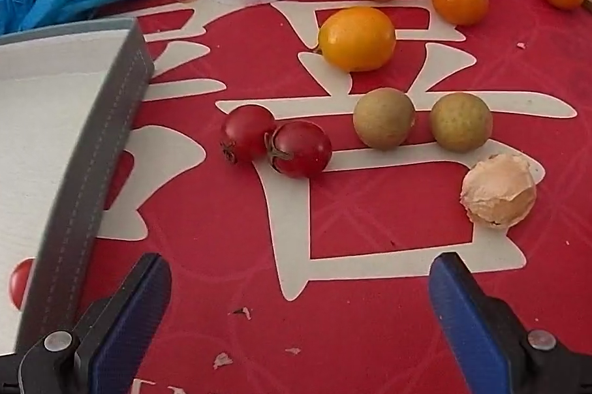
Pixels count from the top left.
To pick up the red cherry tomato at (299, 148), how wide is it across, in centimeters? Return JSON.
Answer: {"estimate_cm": 2.5}
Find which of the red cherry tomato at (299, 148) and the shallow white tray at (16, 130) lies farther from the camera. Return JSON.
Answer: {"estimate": "shallow white tray"}
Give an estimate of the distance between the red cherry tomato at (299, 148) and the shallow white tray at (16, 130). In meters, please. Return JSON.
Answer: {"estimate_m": 0.168}
